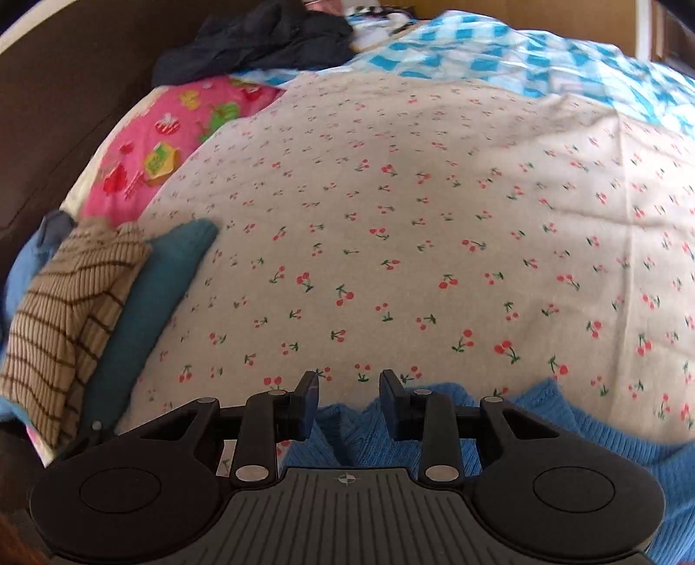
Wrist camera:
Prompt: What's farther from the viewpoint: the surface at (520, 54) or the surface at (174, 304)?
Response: surface at (520, 54)

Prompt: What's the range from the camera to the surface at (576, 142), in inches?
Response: 10.1

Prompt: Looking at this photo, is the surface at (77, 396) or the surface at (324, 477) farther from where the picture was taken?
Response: surface at (77, 396)

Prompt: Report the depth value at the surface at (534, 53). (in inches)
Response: 18.2

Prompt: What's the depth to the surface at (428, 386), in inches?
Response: 7.3

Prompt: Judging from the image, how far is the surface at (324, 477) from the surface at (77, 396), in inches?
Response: 11.6

